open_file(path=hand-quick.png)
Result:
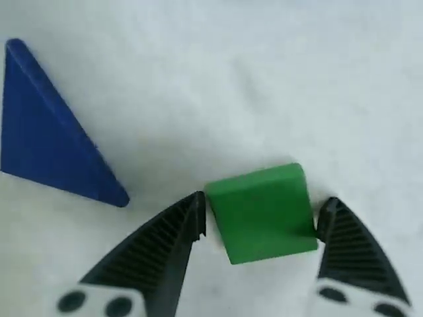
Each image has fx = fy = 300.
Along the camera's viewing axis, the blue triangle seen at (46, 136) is 102mm out.
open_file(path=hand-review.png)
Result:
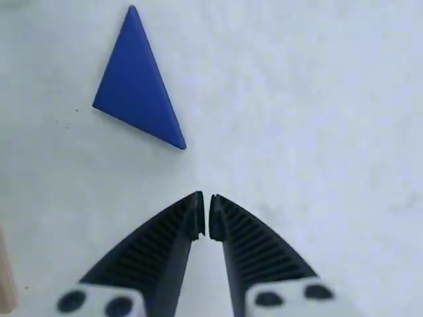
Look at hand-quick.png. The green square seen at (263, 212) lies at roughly 111mm from the camera.
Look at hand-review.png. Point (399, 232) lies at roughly 155mm from the camera.
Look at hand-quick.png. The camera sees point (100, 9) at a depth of 92mm.
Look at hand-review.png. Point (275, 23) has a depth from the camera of 132mm.
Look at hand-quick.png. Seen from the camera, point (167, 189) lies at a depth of 117mm.
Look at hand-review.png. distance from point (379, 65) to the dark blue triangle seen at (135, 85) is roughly 110mm
